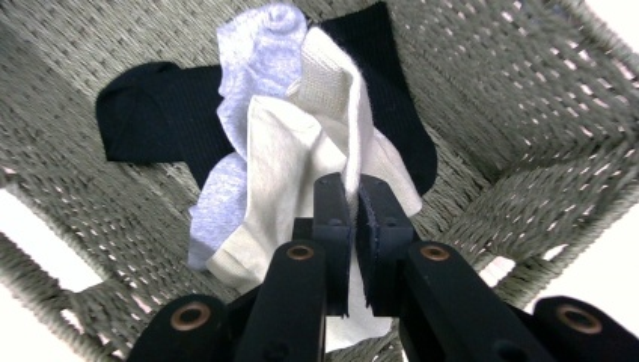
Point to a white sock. column 300, row 172
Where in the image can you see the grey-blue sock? column 256, row 53
